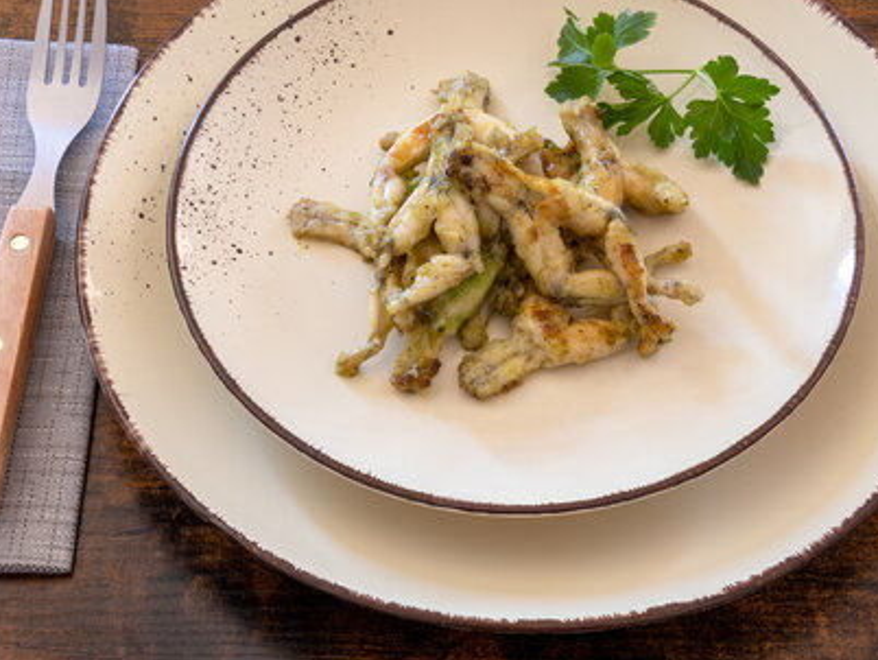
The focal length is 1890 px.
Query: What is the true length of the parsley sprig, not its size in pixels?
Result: 7.6 centimetres, roughly.
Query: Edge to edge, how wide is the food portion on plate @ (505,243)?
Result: Looks like 12.1 centimetres.
